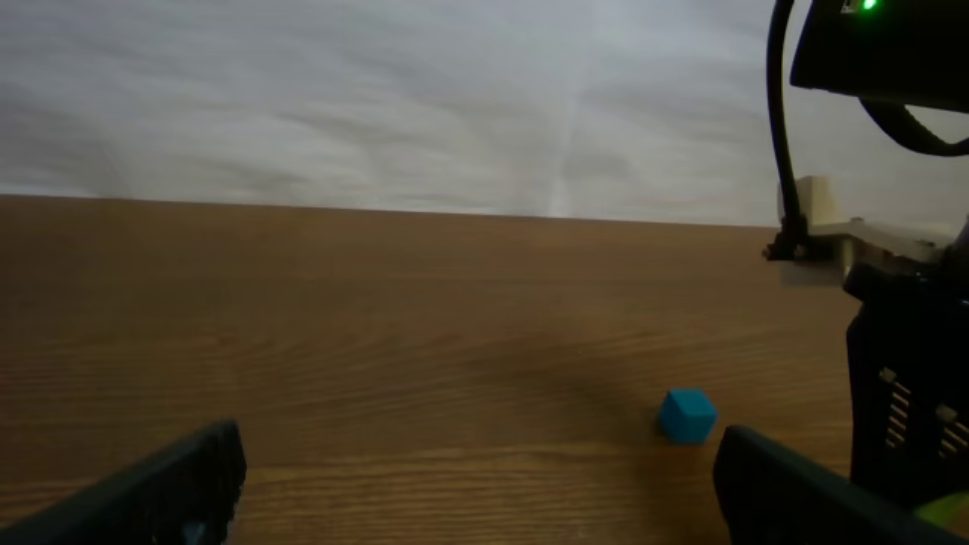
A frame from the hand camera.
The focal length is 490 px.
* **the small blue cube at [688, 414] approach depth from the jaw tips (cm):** 19.6
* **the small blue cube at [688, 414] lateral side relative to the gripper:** right
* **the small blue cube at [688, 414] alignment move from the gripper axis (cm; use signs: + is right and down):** [13.5, 16.3]
